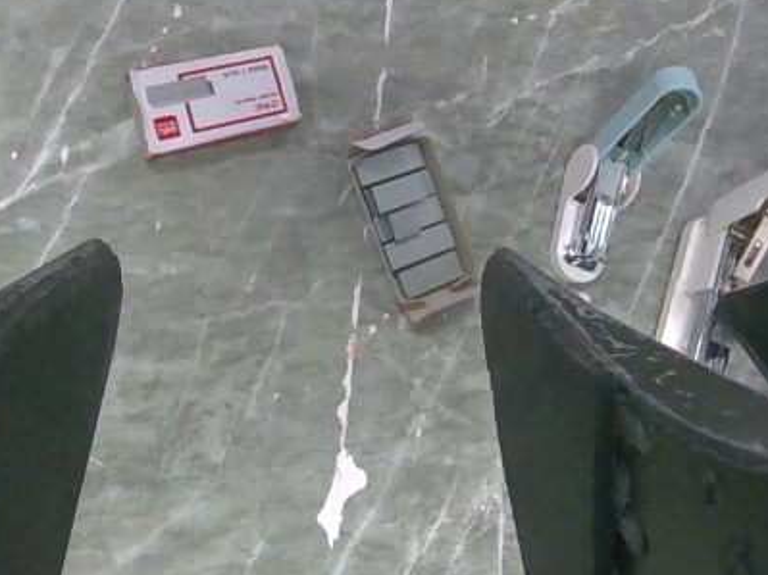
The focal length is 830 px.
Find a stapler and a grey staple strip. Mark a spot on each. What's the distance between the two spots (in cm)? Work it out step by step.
Stapler: at (607, 160), depth ≈ 40.5 cm
Grey staple strip: at (397, 160), depth ≈ 38.9 cm
Gap across the image ≈ 10.4 cm
Depth gap = 40.5 - 38.9 = 1.6 cm
Total distance = √(gap across the image² + depth gap²) = √(10.4² + 1.6²) = 10.5 cm
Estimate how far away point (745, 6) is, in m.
0.484
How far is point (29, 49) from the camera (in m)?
0.355
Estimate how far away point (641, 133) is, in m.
0.394
